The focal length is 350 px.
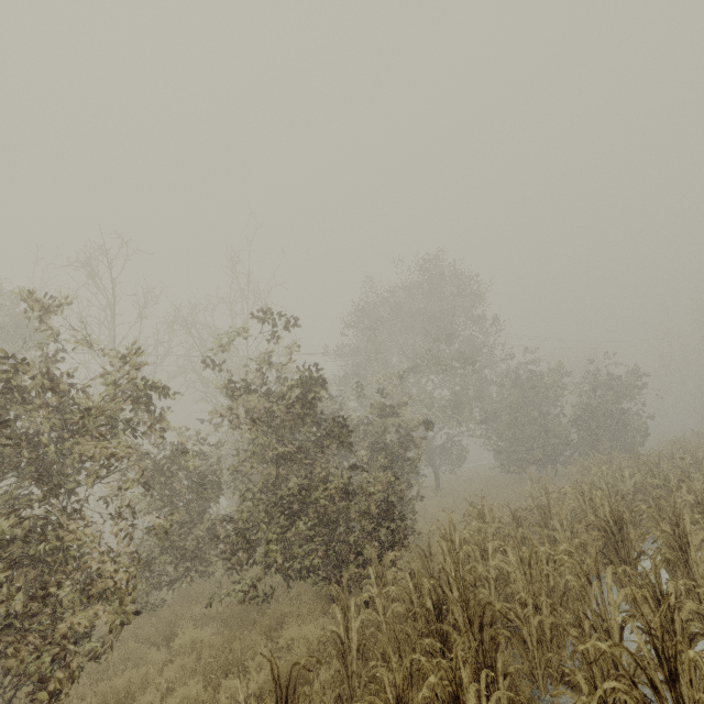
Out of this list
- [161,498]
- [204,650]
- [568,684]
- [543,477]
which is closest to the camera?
[568,684]

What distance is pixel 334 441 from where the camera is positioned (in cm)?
790

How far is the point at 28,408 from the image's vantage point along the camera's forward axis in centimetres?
455

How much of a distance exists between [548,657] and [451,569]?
170 centimetres

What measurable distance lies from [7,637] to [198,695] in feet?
9.46

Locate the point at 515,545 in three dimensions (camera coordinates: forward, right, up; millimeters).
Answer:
(5336, 2476, -2926)

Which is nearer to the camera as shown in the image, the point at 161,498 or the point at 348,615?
the point at 348,615

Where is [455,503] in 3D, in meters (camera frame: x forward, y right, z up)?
(16.89, 4.99, -7.26)

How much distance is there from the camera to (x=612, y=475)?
10.6 m

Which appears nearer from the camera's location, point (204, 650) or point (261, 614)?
point (204, 650)

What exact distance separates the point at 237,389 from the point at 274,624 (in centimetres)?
457

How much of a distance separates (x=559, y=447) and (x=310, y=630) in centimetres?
1875

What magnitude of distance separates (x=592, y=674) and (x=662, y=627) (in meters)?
0.85

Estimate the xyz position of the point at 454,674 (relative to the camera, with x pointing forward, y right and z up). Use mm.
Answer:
(2797, 817, -2565)

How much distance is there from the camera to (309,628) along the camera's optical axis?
605 centimetres

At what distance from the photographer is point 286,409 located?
682 cm

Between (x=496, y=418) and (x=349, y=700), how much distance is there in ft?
60.8

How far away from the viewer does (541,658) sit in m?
4.63

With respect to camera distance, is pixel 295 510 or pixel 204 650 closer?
pixel 204 650

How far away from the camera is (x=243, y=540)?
7.28m

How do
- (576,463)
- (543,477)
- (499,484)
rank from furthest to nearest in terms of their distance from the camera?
(499,484), (576,463), (543,477)

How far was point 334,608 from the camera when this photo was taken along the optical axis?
481 cm

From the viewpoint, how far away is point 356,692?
4426 millimetres
